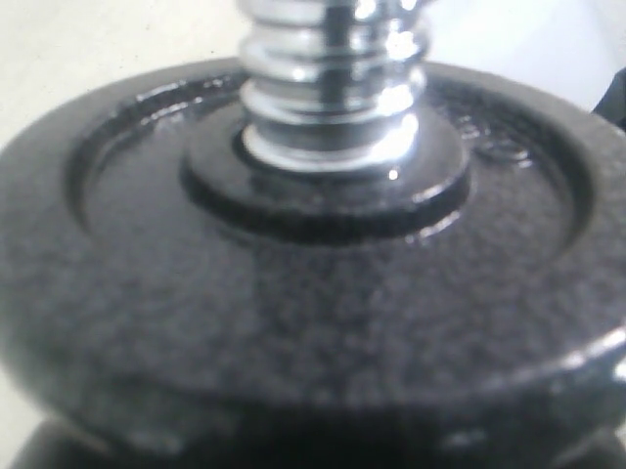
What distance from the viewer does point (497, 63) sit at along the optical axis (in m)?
0.282

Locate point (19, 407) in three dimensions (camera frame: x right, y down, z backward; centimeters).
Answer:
(-14.2, 9.5, -23.7)

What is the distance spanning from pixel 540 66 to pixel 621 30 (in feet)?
0.185

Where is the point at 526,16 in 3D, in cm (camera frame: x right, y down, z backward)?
(12.8, -11.7, -28.8)

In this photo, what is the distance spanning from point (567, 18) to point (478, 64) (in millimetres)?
63

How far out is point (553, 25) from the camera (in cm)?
28.8

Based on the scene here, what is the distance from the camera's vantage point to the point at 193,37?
0.900 ft

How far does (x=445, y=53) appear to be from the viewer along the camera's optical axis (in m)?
0.282

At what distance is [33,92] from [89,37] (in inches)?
1.68

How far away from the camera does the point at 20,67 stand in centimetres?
26.5

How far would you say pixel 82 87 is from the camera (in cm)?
26.5

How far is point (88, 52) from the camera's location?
0.269 meters

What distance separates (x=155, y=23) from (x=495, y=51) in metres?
0.196

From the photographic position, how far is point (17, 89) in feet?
0.863

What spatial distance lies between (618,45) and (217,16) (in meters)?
0.237

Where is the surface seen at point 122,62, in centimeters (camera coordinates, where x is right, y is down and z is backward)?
(-10.5, -8.4, -27.0)

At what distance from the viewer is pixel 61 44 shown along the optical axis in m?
0.268
